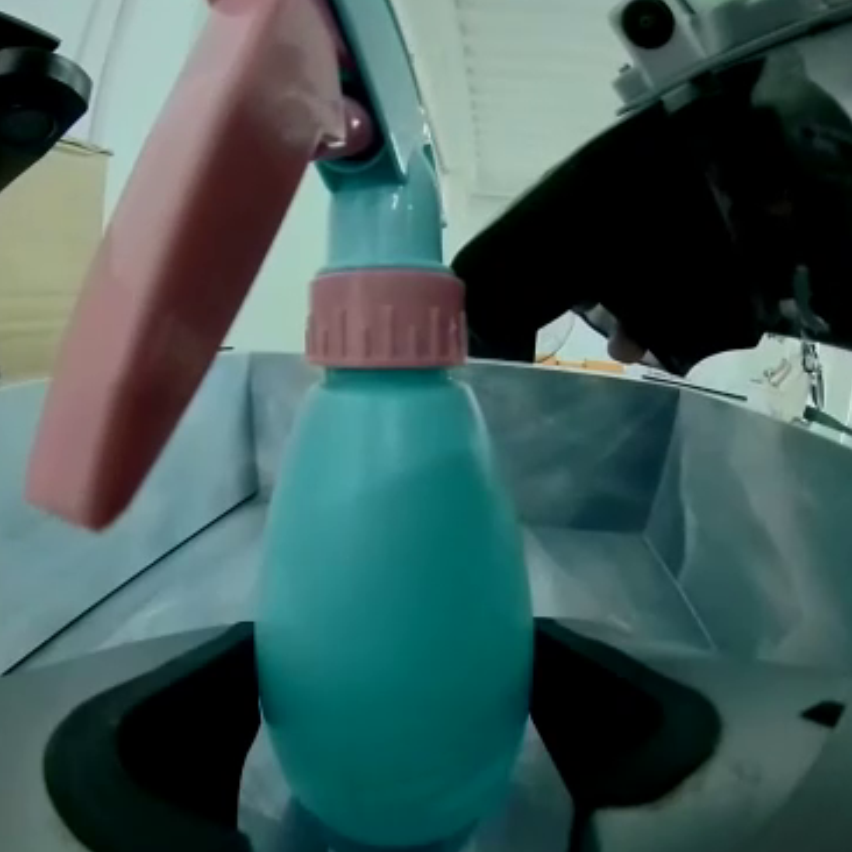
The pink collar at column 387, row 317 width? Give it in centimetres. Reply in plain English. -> The pink collar at column 387, row 317 is approximately 1.7 cm in width.
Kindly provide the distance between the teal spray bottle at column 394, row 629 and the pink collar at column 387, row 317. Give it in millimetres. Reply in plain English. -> Measured point to point, the teal spray bottle at column 394, row 629 and the pink collar at column 387, row 317 are 53 mm apart.
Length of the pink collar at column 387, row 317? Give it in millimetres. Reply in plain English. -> The span of the pink collar at column 387, row 317 along its longest direction is 28 mm.
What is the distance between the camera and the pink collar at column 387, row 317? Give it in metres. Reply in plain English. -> The pink collar at column 387, row 317 lies at roughly 0.057 m from the camera.
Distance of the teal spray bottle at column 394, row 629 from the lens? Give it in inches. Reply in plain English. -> Seen from the camera, the teal spray bottle at column 394, row 629 lies at a depth of 2.2 in.
